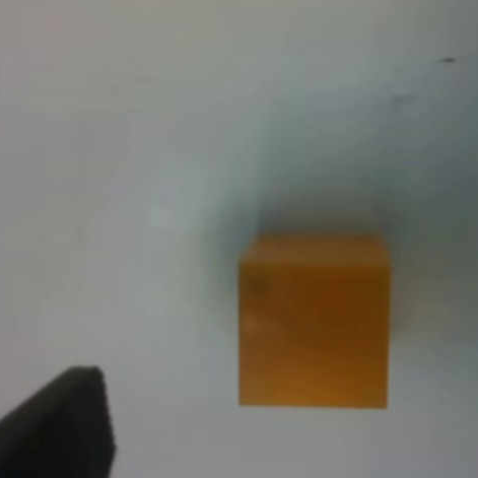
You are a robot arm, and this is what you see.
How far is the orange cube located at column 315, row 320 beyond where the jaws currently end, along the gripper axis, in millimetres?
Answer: 38 millimetres
